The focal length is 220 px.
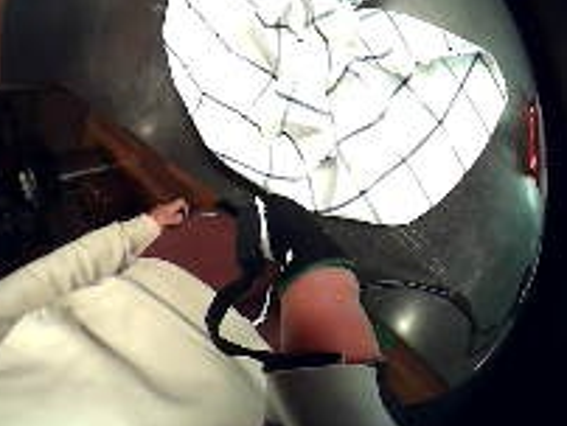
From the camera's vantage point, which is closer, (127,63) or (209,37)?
(209,37)

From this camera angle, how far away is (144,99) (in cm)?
29.7

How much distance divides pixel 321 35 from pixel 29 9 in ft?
2.61

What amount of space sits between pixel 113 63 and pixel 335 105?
42.8cm

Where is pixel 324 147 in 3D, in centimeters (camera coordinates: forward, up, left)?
(23.1, 6.5, -4.4)

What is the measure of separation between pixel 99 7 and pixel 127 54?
0.609 feet

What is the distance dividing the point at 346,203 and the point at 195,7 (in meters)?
0.28

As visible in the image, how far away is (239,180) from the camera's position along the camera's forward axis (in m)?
0.30

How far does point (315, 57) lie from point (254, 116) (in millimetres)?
93

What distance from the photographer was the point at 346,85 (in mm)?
207

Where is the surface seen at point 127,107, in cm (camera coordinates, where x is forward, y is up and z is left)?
(31.3, 20.8, 28.6)

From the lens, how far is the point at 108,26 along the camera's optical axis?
239mm

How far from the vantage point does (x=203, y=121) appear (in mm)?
227

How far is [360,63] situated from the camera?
0.618 feet

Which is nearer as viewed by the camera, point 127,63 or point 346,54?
point 346,54

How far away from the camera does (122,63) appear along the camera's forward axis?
27.4cm

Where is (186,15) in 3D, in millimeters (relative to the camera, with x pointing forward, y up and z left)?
(171, 229, 84)

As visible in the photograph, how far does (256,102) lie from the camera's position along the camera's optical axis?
0.23 meters

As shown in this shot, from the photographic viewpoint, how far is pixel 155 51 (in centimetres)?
25.3

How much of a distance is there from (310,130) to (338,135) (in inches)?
1.28
